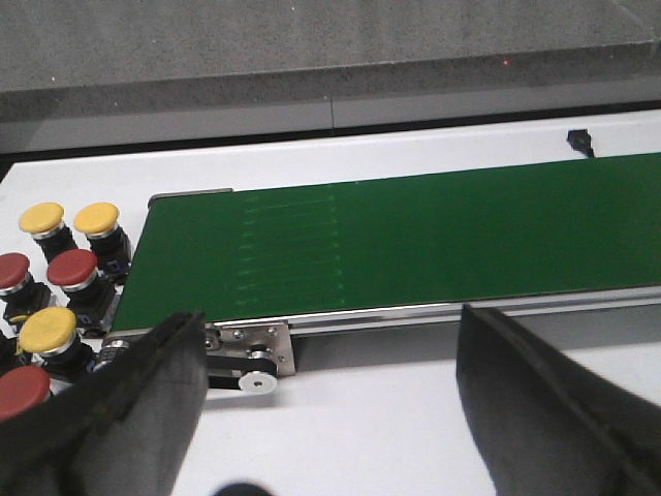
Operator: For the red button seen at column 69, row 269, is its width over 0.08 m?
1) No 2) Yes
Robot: 1)
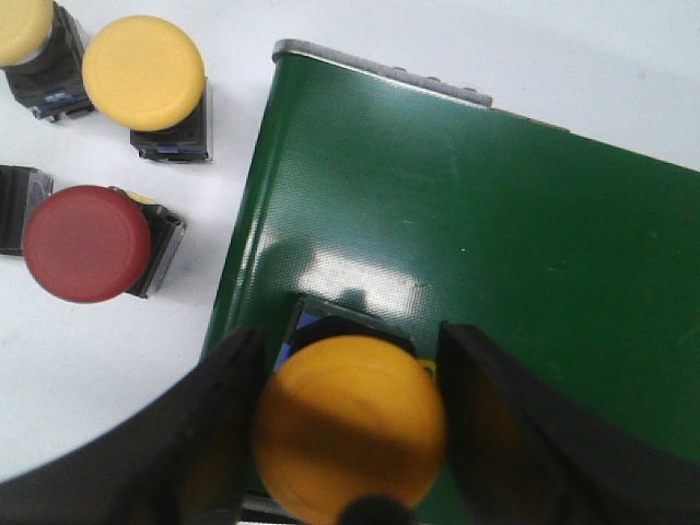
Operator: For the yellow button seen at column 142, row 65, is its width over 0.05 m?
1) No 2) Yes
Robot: 1)
